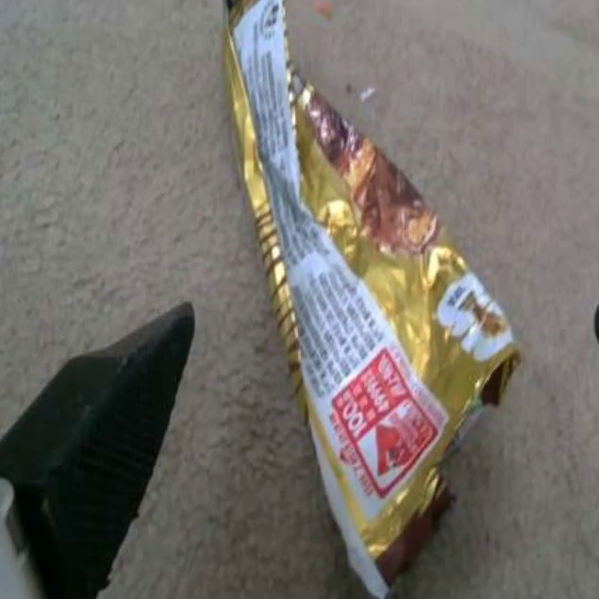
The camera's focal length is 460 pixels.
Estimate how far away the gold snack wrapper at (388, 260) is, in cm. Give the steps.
True span ≈ 6.7 cm
Edges: (272, 296), (452, 242)
Apparent span = √((452 − 272)² + (296 − 242)²) = 188 px
Depth = focal length × true span ÷ apparent span = 460 × 6.7 ÷ 188 = 16.4 cm
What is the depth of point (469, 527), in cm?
15.8
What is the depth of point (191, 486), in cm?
14.7
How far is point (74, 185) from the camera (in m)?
0.190
